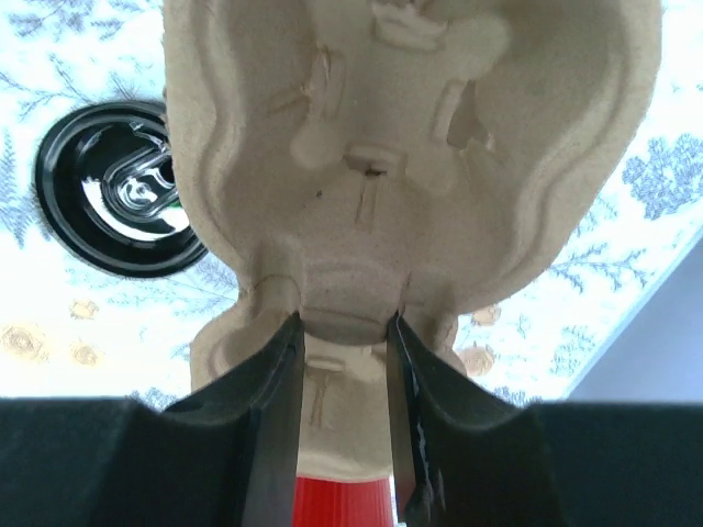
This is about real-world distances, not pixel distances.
Q: Calculate the distance from pixel (483, 26) to pixel (597, 105). Tell me briefly.
A: ~3.8 cm
Q: Camera distance of pixel (102, 59)? Tell me briefly.
A: That's 23.1 cm.
Q: Tell me if pixel (589, 379) is beyond 60 cm from the camera. Return a boolean.
A: false
Q: What's the as-the-crow-flies distance from pixel (102, 59) to pixel (497, 381)? Tell me briefly.
A: Around 32.5 cm.
Q: Find the real distance, not the image one, between pixel (667, 257) and pixel (589, 379). Tell me briefly.
A: It's about 10.3 cm.
Q: Depth estimate for pixel (497, 381), please. Tell me briefly.
A: It's roughly 31.9 cm from the lens.
